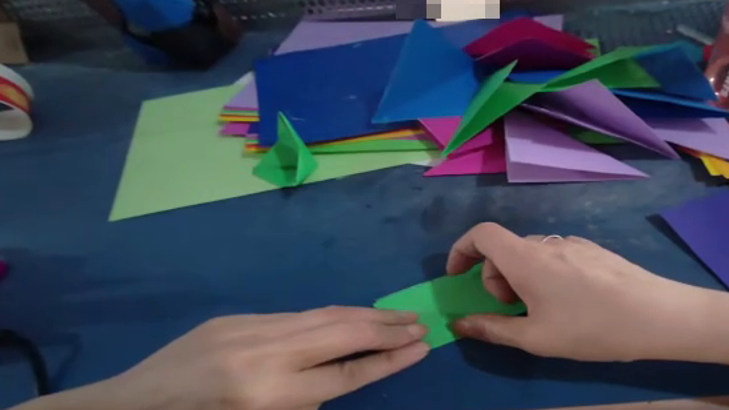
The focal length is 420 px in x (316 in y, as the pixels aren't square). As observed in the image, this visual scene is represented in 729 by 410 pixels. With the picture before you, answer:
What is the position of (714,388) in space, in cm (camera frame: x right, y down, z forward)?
(16.7, 11.7, 14.8)

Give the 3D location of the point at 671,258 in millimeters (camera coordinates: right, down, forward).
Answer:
(182, 37, 212)

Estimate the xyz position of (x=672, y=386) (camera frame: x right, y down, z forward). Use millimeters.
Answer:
(148, 118, 157)

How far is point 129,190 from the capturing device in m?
0.419

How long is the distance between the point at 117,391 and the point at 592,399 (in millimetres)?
211

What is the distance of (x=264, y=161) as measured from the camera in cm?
38.9

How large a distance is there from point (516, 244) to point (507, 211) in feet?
0.322

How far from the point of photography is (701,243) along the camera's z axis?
209 mm

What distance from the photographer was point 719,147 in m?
0.257

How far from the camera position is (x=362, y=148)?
1.244ft

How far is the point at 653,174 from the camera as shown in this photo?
0.268 metres

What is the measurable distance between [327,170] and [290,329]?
0.681 feet

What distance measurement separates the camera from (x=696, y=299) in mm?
128

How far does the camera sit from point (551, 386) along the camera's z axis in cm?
17.8

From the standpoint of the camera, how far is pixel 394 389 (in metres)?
0.204
